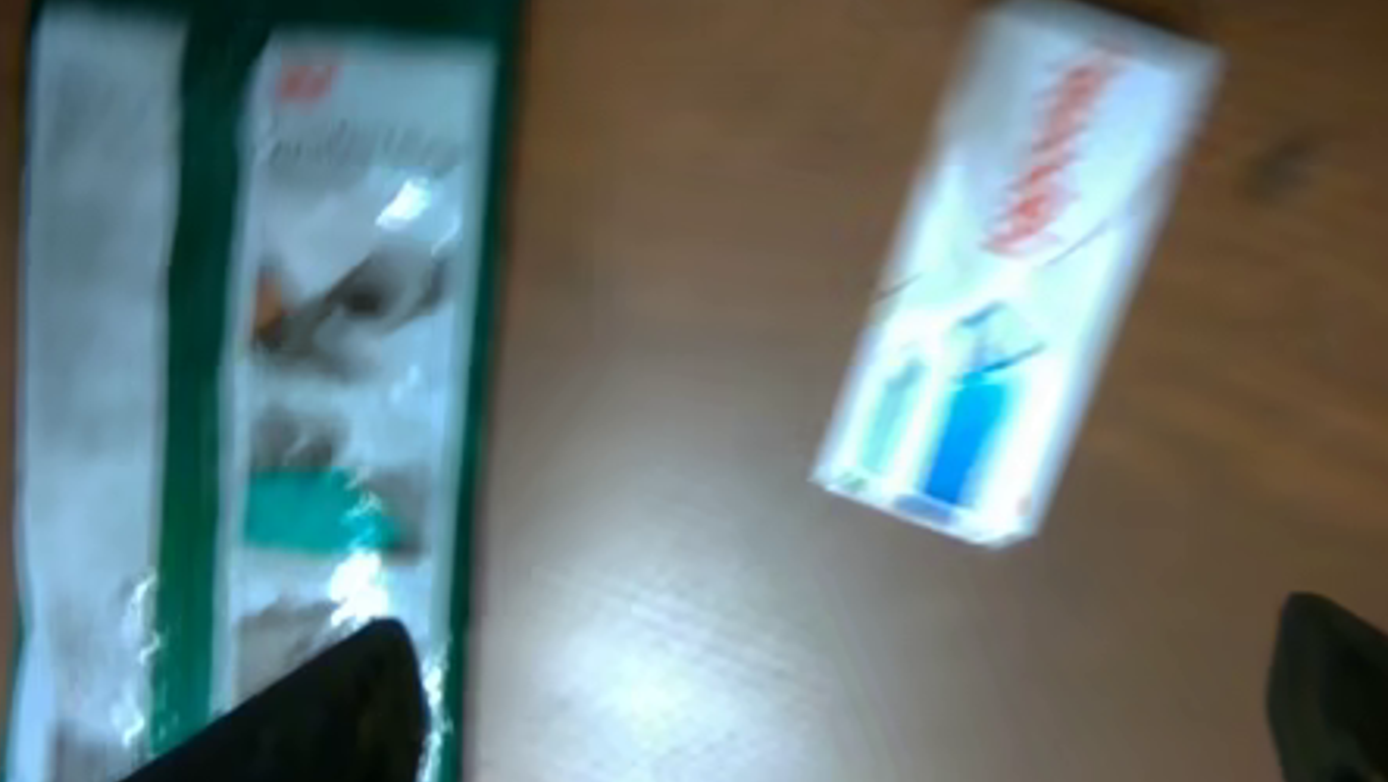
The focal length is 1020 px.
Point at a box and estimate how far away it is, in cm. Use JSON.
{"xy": [1020, 308], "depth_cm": 24.1}
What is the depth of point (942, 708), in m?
0.28
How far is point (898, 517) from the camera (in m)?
0.27
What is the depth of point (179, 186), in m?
0.27
